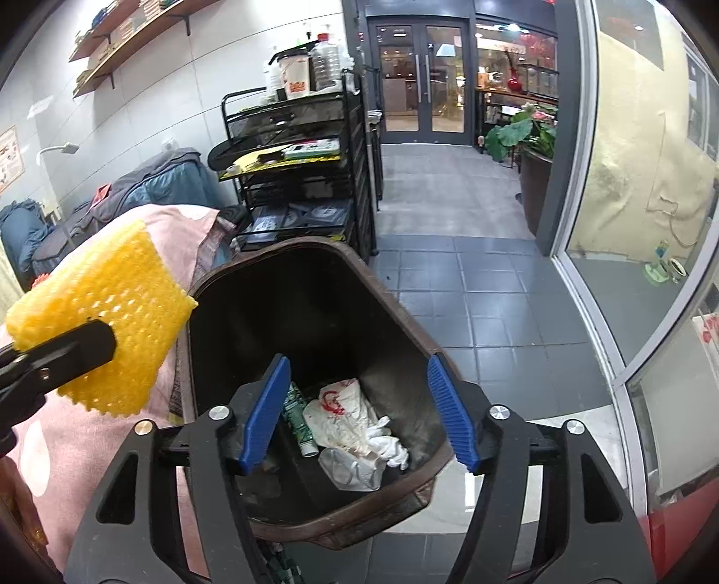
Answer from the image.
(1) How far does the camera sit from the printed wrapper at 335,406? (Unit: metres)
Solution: Depth: 0.437 m.
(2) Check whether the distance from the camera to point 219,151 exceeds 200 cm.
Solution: no
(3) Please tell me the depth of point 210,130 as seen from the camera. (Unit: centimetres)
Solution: 104.7 cm or so.
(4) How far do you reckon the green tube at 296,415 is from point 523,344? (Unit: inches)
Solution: The distance is about 34.9 in.
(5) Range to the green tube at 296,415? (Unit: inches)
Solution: The green tube at 296,415 sits about 16.7 in away.
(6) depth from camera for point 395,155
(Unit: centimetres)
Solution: 323.9 cm.
